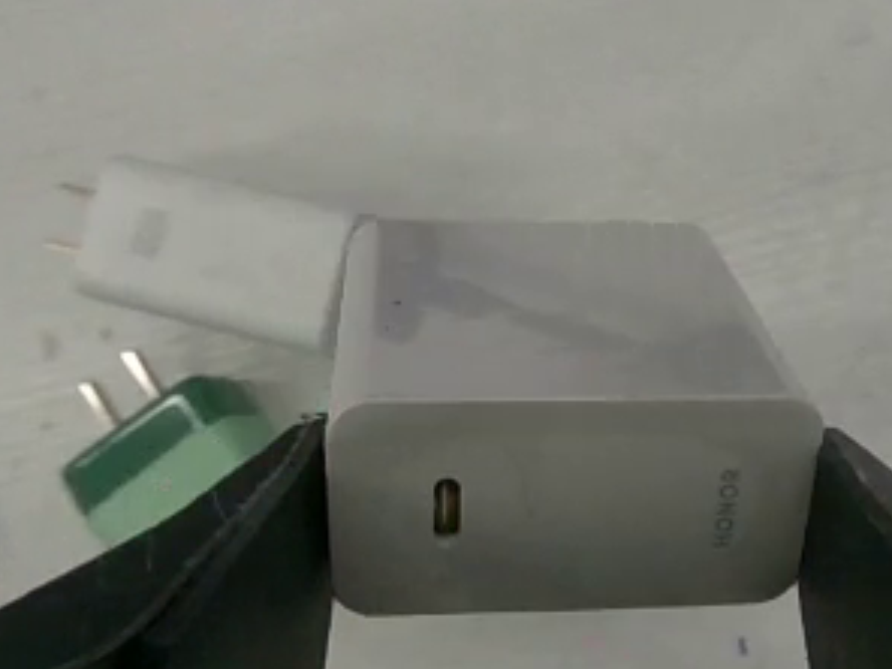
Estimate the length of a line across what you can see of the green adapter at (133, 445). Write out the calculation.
Physical size ≈ 4.1 cm
Edges: (70, 492), (223, 380)
Apparent size = √((223 - 70)² + (492 - 380)²) = 190 px
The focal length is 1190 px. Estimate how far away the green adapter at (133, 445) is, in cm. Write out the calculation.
Distance = focal length × physical size / apparent size = 1190 × 4.1 / 190 = 25.7 cm
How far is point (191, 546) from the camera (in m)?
0.104
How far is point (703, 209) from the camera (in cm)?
28.2
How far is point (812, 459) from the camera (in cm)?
13.3
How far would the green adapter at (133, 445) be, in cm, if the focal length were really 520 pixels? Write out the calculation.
Distance = focal length × physical size / apparent size = 520 × 4.1 / 190 = 11.2 cm
